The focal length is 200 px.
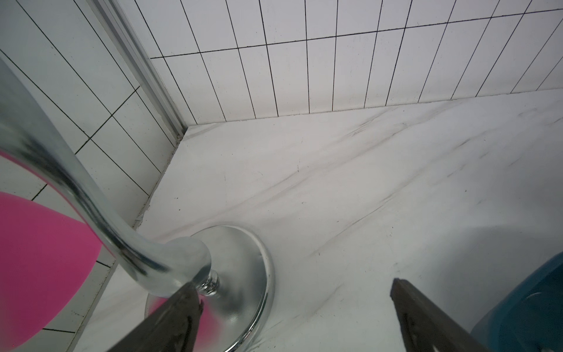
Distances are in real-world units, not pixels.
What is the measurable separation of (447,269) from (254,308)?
0.736ft

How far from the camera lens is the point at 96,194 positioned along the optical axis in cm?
10.9

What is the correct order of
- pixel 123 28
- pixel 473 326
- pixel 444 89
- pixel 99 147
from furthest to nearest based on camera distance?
pixel 444 89 → pixel 123 28 → pixel 99 147 → pixel 473 326

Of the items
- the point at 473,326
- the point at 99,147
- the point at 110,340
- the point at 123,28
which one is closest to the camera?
the point at 473,326

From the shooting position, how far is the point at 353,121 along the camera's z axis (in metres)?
0.417

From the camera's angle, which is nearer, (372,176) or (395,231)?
(395,231)

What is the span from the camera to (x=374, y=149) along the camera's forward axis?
1.183ft

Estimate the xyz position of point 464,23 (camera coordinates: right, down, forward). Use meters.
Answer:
(0.314, -0.261, 0.358)

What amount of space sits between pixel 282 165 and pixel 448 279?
26.7 cm

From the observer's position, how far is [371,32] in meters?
0.366

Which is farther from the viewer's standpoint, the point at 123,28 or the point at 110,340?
the point at 123,28

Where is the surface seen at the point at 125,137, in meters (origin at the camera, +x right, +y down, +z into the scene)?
(-0.300, -0.067, 0.359)

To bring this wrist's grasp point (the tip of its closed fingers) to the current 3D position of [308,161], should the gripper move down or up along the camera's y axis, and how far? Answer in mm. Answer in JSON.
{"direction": "up", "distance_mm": 75}

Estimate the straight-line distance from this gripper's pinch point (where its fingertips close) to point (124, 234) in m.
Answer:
0.105

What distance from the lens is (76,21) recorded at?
29.5cm

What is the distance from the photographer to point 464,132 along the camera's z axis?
1.201ft

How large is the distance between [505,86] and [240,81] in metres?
0.588

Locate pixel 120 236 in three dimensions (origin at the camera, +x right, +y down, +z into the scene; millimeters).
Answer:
(-102, 34, 118)

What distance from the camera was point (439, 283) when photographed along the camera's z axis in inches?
8.76

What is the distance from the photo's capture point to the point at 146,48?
37.9cm

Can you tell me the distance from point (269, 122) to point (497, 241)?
40.7 cm

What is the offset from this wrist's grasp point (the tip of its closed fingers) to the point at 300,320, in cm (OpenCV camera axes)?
(1.1, 9.5, 11.8)

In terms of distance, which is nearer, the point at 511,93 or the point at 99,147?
the point at 99,147

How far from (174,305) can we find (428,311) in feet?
0.315

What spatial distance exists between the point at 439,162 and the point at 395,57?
21.5 centimetres

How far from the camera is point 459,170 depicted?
315mm

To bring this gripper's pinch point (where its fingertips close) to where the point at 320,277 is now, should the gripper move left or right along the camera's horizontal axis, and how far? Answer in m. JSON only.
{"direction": "right", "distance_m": 0.036}
